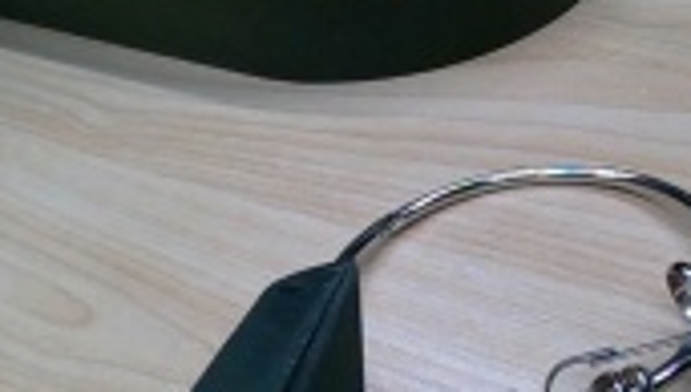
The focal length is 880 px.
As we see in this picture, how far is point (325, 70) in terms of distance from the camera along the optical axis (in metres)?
0.262

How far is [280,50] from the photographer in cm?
26.3

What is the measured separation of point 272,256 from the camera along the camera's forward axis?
210 mm

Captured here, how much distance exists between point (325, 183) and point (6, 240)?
0.081 metres

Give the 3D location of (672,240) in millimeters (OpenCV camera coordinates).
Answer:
(72, 9, 185)

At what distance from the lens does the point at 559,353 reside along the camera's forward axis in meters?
0.168

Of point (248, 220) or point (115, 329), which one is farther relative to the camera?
point (248, 220)

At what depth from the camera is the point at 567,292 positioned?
0.180 meters

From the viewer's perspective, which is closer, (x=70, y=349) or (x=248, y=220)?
(x=70, y=349)

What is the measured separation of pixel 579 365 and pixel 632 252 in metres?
0.034

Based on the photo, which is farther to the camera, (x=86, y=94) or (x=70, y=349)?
(x=86, y=94)

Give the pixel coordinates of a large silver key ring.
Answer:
(535, 248)

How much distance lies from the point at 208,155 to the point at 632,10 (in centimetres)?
13.1

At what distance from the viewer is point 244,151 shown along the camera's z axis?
246 mm

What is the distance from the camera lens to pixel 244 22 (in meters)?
0.263

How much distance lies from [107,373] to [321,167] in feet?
0.245

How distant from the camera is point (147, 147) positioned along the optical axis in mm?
258

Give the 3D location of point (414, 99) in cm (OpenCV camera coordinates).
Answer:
(2.0, -2.7, 24.9)
